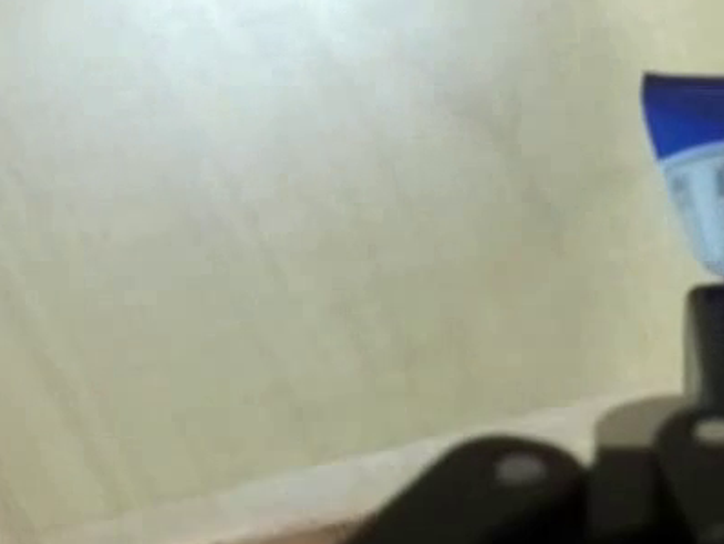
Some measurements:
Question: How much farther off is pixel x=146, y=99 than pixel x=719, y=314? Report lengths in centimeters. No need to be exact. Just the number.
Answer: 21

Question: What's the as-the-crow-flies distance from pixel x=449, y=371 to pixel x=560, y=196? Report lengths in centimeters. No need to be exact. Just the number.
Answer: 6

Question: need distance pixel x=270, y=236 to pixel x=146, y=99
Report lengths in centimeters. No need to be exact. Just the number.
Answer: 5

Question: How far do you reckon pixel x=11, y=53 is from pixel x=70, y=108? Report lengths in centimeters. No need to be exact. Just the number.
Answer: 2

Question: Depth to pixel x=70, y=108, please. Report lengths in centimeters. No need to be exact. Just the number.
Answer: 37

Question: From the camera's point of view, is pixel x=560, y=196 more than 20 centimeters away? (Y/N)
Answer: Y.

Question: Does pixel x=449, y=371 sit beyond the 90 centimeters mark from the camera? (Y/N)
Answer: N.

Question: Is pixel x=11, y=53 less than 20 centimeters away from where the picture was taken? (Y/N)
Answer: N.

